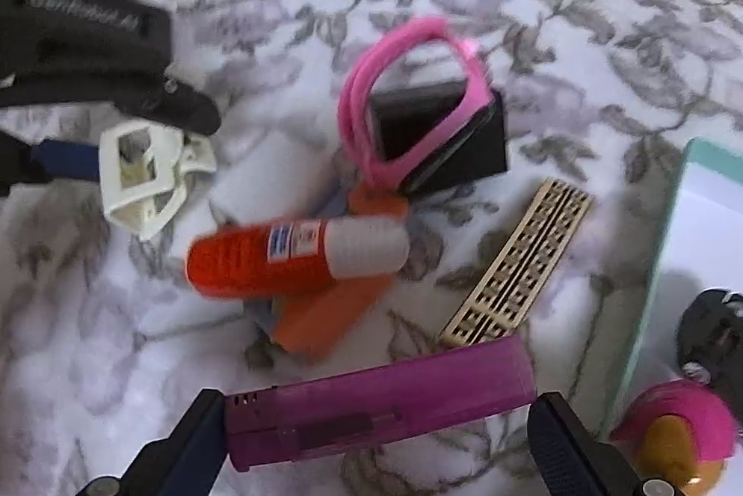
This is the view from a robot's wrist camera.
(1) Could a parallel gripper set to 30 mm close around the purple lighter?
Solution: Yes.
(2) How wide should I open the fingers to get around the orange glue bottle seen at (x=298, y=254)? I need it in mm. Number only.
Solution: 24
(3) If you measured straight from the orange glue bottle seen at (x=298, y=254) to the purple lighter seen at (x=431, y=393) with a ruler, what would you get? I need it in mm. Number only.
Solution: 61
(4) Which is nearest the camera out of the purple lighter and the orange glue bottle seen at (x=298, y=254)?
Solution: purple lighter
